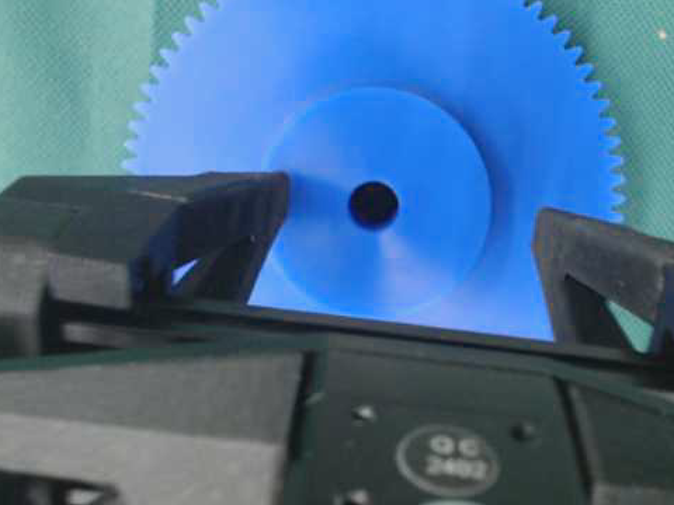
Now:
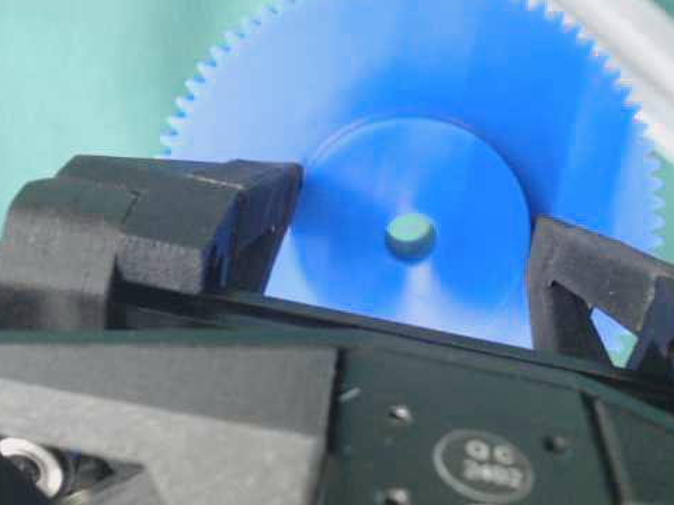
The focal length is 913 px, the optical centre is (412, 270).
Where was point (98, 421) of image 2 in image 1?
moved
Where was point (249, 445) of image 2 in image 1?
moved
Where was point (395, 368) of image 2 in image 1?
moved
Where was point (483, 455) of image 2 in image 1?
moved
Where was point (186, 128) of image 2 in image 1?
moved
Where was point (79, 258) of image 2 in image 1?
moved
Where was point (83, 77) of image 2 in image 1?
out of view
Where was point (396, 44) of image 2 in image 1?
out of view
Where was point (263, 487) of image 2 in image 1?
moved
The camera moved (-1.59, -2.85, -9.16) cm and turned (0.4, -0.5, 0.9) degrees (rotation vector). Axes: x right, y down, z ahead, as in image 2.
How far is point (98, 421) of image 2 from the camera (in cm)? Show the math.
In image 1: it moved, so can't triangulate
Depth ≈ 9.0 cm
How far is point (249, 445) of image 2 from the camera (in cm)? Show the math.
In image 1: it moved, so can't triangulate
Depth ≈ 8.8 cm
